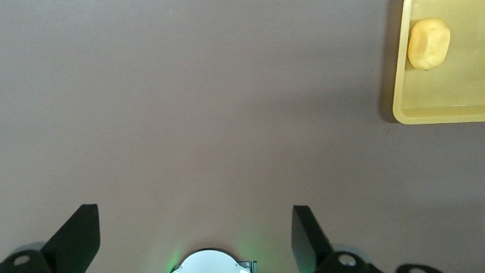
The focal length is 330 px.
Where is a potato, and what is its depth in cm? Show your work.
Pixel: (431, 35)
Endpoints: (424, 70), (433, 19)
Size in the image = sqrt((433 - 424)**2 + (70 - 19)**2) = 52 px
Physical size ~ 9.1 cm
Distance from the camera = focal length * physical size / size in the image = 330 * 9.1 / 52 = 57.8 cm
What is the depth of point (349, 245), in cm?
72.9
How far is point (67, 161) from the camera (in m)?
0.699
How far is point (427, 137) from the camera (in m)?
0.657
